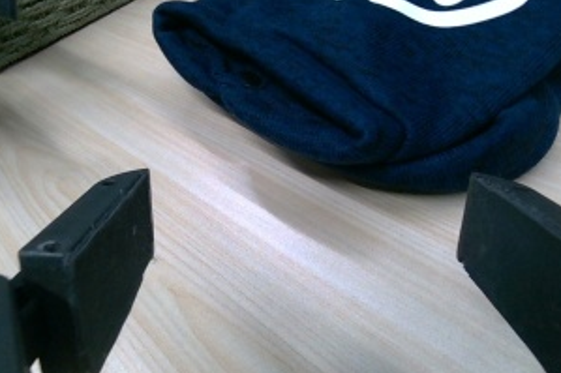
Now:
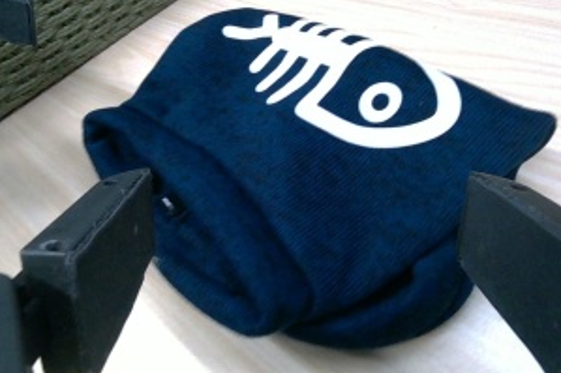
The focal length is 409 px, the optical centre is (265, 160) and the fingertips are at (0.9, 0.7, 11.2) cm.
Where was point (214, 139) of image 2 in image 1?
[288, 23]
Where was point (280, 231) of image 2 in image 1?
[365, 85]
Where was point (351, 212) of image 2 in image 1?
[430, 77]
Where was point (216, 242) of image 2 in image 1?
[305, 90]
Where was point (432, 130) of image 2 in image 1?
[507, 5]
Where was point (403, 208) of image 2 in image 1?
[482, 72]
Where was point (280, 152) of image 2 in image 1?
[359, 24]
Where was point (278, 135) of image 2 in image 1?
[354, 13]
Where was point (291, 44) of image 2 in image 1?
out of view
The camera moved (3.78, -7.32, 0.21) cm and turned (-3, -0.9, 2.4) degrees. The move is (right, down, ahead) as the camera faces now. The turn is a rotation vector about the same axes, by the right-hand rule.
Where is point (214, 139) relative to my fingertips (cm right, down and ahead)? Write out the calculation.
Same point in image 1: (288, 23)
Lens distortion: small
Corrected for the turn = (288, 23) rotated by (3, 0.9, -2.4) degrees = (289, -2)
Parallax in y = -2 - 139 = -141 px
Pixels from centre = -2 - 160 = -162 px
Depth = (focal length * move down - pixels from centre * move ahead) / parallax = (409 * (-7.32) - (-162) * 0.21) / (-141) = (-2993.88 - (-34.02)) / (-141) = -2959.86 / (-141) = 21.0 cm
Right of the camera = (x - centre x) * depth / focal length = (214 - 265) * 21.0 / 409 = -2.6 cm
Down from the camera = (y - centre y) * depth / focal length = (139 - 160) * 21.0 / 409 = -1.1 cm
From the fingertips = (right, down, depth) - fingertips = (-2.6, -1.1, 21.0) - (0.9, 0.7, 11.2) = (-3.5, -1.8, 9.8) cm
Is that point where the fingertips would close? no
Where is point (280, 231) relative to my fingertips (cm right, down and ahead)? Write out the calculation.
Same point in image 1: (365, 85)
Lens distortion: small
Corrected for the turn = (365, 85) rotated by (3, 0.9, -2.4) degrees = (369, 58)
Parallax in y = 58 - 231 = -173 px
Pixels from centre = 58 - 160 = -102 px
Depth = (focal length * move down - pixels from centre * move ahead) / parallax = (409 * (-7.32) - (-102) * 0.21) / (-173) = (-2993.88 - (-21.42)) / (-173) = -2972.46 / (-173) = 17.2 cm
Right of the camera = (x - centre x) * depth / focal length = (280 - 265) * 17.2 / 409 = 0.6 cm
Down from the camera = (y - centre y) * depth / focal length = (231 - 160) * 17.2 / 409 = 3.0 cm
From the fingertips = (right, down, depth) - fingertips = (0.6, 3.0, 17.2) - (0.9, 0.7, 11.2) = (-0.3, 2.3, 6.0) cm
Is that point where the fingertips would close? no
